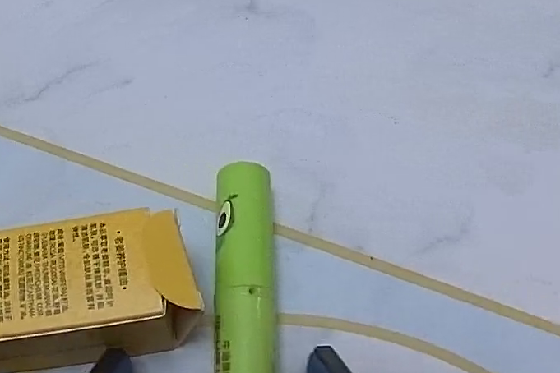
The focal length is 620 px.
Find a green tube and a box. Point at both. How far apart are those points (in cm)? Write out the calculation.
Green tube: at (245, 212), depth: about 17.8 cm
Box: at (34, 297), depth: about 15.0 cm
Offset across the image: about 5.8 cm
Depth offset = 17.8 - 15.0 = 2.8 cm
Distance = sqrt(offset across the image^2 + depth offset^2) = sqrt(5.8^2 + 2.8^2) = 6.4 cm
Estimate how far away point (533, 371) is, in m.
0.167
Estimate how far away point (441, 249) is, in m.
0.187
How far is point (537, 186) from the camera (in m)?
0.197
